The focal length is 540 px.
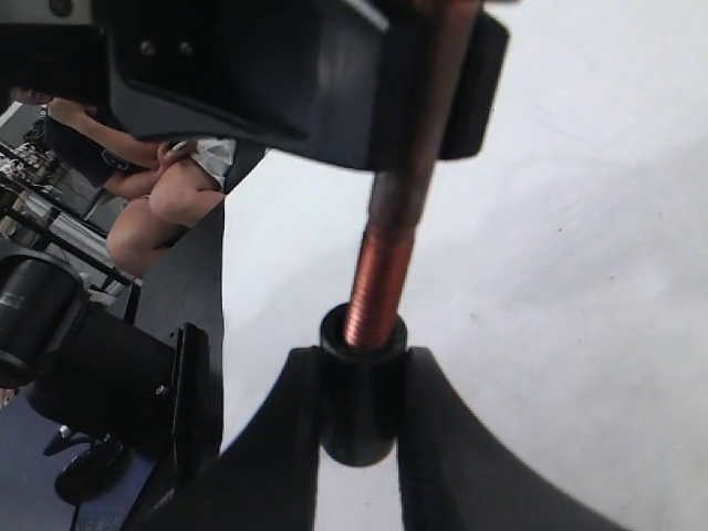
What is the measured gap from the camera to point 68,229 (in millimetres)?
2552

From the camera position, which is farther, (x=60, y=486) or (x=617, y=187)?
(x=60, y=486)

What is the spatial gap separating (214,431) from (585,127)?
329mm

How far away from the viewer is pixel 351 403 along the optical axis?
10.8 centimetres

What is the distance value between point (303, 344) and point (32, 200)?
268.3 cm

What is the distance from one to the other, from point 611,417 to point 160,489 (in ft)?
1.068

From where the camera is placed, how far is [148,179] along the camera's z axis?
1791mm

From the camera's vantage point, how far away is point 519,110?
37.3 cm

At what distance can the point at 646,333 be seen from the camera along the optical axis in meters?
0.226

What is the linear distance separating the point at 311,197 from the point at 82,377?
24.8cm

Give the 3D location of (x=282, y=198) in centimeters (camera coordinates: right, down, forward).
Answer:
(-7.5, -4.5, 56.3)

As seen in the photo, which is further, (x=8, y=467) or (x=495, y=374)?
(x=8, y=467)

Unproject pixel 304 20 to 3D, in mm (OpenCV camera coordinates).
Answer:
(-7, -31, 76)

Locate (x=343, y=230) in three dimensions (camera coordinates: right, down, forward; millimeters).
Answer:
(-9, -9, 441)

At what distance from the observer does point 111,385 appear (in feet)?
1.489

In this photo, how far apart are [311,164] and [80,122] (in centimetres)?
130.9

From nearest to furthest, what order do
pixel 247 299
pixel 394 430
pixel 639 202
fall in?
1. pixel 394 430
2. pixel 639 202
3. pixel 247 299

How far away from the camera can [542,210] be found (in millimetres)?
305

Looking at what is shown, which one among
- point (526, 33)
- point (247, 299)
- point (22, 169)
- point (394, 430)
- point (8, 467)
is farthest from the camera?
point (22, 169)

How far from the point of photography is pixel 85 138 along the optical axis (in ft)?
5.936

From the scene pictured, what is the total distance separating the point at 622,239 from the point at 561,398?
0.083 metres

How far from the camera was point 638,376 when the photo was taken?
21.9cm

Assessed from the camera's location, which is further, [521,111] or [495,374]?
[521,111]
